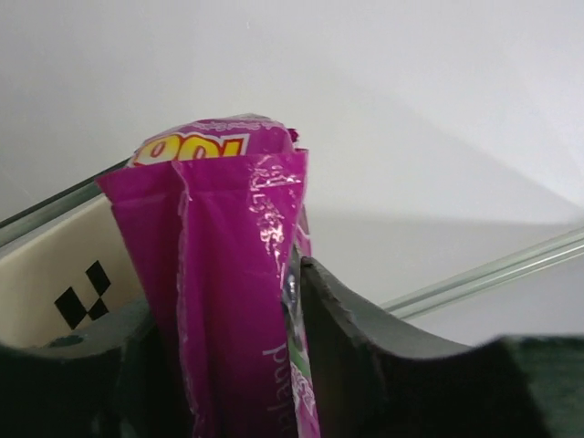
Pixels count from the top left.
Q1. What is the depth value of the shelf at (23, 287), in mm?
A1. 112 millimetres

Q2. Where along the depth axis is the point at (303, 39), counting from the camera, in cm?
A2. 38.7 centimetres

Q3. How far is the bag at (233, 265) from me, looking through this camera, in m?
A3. 0.074 metres

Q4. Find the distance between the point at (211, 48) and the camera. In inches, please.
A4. 14.6 inches

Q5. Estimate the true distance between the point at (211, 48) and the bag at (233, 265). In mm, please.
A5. 349 millimetres

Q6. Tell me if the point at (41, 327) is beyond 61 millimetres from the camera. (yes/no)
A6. Yes

